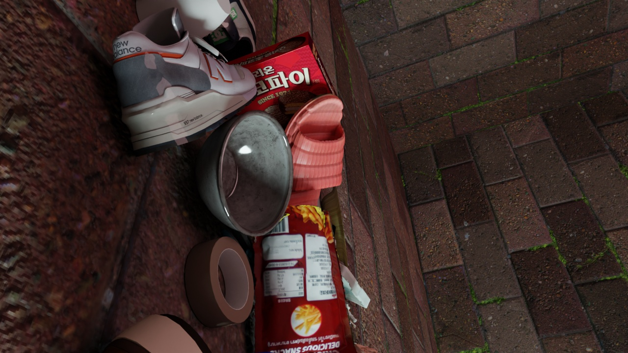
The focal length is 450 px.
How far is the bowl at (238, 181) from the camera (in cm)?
53.5
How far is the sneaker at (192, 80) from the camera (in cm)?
49.2
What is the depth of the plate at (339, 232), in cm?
92.8
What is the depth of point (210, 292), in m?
0.48
